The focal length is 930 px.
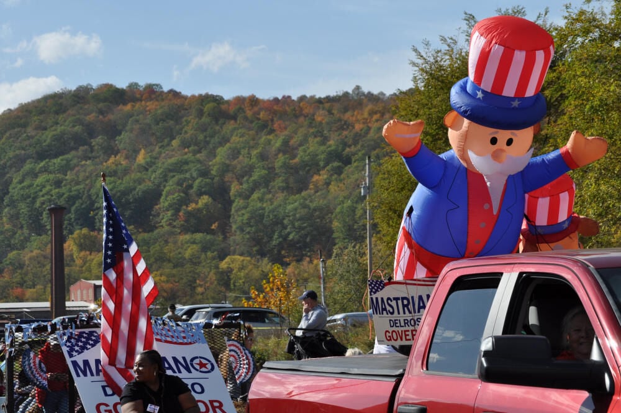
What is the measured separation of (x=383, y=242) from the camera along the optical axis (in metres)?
37.4

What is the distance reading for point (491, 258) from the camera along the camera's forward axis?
14.2 feet

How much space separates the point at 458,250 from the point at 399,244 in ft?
2.27

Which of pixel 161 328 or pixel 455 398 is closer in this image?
pixel 455 398

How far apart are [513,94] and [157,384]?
177 inches

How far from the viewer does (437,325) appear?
4406mm

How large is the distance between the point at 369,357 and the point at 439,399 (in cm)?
174

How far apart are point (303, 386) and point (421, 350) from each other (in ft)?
2.98

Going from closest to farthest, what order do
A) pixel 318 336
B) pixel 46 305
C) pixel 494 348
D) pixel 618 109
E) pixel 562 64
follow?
pixel 494 348, pixel 318 336, pixel 618 109, pixel 562 64, pixel 46 305

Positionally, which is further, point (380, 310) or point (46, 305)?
point (46, 305)

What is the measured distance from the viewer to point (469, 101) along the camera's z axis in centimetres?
937

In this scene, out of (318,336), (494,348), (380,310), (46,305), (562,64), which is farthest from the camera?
(46,305)

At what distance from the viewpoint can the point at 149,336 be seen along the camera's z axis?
9602mm

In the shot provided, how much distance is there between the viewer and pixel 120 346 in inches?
368

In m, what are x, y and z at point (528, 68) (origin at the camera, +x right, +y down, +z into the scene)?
(2.14, -1.36, 9.10)

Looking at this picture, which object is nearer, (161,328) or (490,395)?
(490,395)

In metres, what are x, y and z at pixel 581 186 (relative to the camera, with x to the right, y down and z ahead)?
(5.82, -0.42, 19.91)

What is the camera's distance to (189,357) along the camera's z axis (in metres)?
9.49

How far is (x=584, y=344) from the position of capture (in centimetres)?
395

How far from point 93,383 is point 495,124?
472 centimetres

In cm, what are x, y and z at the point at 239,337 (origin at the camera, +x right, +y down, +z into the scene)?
(-90, 166, 1177)

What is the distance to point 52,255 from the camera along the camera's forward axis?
80.4ft

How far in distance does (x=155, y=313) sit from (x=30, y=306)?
14.4 metres
